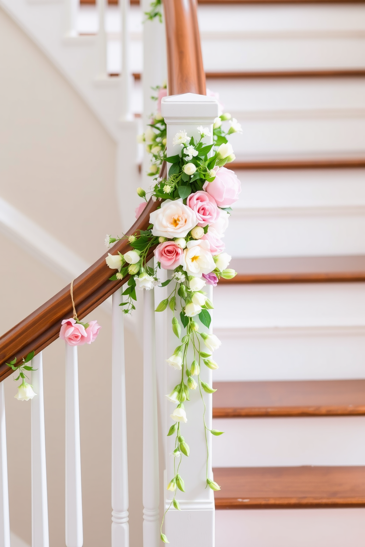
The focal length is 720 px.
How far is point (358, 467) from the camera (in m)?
1.924
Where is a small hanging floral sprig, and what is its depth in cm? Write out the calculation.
Location: (78, 328)
Edges: (71, 281), (83, 344)
Size in pixels = sqrt((83 - 71)^2 + (344 - 281)^2) = 64 px
Real size ≈ 13.6 cm
Depth = focal length * real size / size in pixels = 720 * 13.6 / 64 = 153.0 cm
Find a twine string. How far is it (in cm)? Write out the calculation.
Location: (72, 300)
Edges: (72, 279), (75, 318)
Size in pixels = sqrt((75 - 72)^2 + (318 - 279)^2) = 39 px
Real size ≈ 8.3 cm
Depth = focal length * real size / size in pixels = 720 * 8.3 / 39 = 153.2 cm
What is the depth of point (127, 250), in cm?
150.2
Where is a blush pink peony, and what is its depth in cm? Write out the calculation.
Location: (224, 187)
Edges: (222, 167), (225, 207)
Size in pixels = sqrt((225 - 222)^2 + (207 - 167)^2) = 40 px
Real size ≈ 7.9 cm
Depth = focal length * real size / size in pixels = 720 * 7.9 / 40 = 142.2 cm
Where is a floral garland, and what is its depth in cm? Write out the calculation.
Location: (184, 254)
Edges: (165, 86), (165, 542)
Size in pixels = 542 - 86 = 456 px
Real size ≈ 91.7 cm
Depth = focal length * real size / size in pixels = 720 * 91.7 / 456 = 144.8 cm
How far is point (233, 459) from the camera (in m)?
1.931
